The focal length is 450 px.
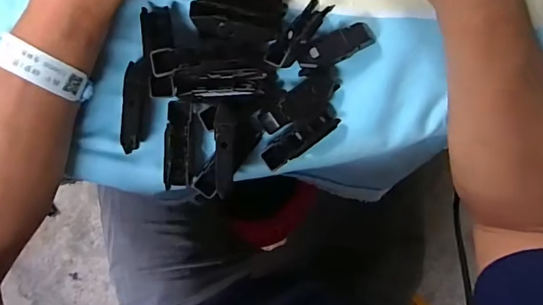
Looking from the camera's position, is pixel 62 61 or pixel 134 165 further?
pixel 134 165

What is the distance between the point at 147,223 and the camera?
602 mm

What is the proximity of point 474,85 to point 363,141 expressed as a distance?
9.2 cm

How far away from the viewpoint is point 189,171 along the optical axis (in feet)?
1.126

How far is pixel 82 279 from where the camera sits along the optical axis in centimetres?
116.5

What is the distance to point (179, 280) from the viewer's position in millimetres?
602

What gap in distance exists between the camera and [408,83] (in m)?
0.363

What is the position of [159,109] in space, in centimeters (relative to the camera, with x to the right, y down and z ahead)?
(-8.5, -3.3, 33.8)

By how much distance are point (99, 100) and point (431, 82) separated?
260mm

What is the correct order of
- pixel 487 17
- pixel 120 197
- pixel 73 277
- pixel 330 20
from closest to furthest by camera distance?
1. pixel 487 17
2. pixel 330 20
3. pixel 120 197
4. pixel 73 277

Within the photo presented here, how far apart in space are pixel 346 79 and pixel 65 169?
0.229m

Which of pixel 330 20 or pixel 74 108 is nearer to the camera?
pixel 74 108

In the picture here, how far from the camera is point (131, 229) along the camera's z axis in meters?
0.597

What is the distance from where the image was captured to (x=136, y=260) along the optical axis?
0.600 metres

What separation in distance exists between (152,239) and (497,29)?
48.0cm

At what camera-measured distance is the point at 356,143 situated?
14.23 inches

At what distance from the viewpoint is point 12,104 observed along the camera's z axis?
0.282 metres

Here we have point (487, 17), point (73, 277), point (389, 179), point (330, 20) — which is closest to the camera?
point (487, 17)

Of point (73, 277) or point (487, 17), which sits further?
point (73, 277)

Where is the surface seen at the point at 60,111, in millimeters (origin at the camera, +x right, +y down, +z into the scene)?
(-142, -28, 301)

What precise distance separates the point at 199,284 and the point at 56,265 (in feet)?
2.456

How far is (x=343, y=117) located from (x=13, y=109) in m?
0.233

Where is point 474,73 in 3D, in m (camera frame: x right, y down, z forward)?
(0.138, -0.054, 0.305)
